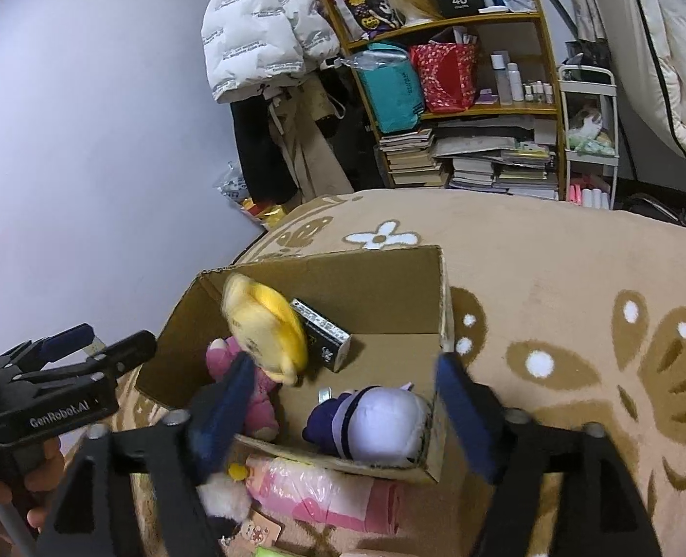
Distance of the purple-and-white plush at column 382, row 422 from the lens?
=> About 0.180 m.
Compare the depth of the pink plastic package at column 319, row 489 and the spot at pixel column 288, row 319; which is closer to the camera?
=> The pink plastic package at column 319, row 489.
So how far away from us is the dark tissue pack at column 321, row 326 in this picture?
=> About 0.269 m.
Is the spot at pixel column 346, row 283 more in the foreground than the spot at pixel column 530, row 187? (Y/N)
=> Y.
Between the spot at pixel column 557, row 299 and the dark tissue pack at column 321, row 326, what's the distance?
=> About 0.240 m.
